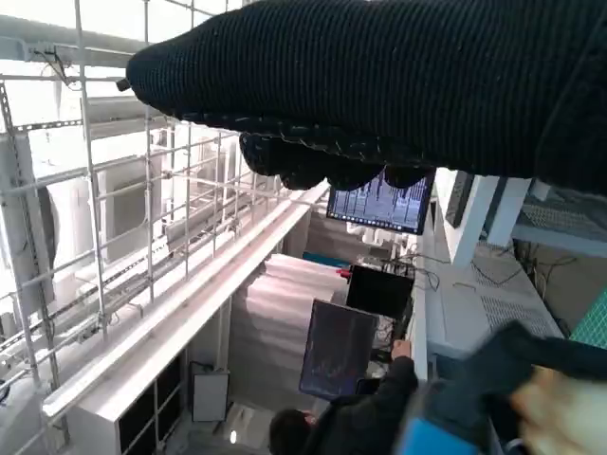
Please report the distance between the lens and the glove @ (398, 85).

7.2 centimetres

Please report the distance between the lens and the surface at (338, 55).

7.5 centimetres

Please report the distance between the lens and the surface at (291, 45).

7.7 centimetres

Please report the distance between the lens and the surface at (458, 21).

6.8 centimetres

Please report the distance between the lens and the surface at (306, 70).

7.6 centimetres

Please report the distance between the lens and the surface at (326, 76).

7.6 centimetres

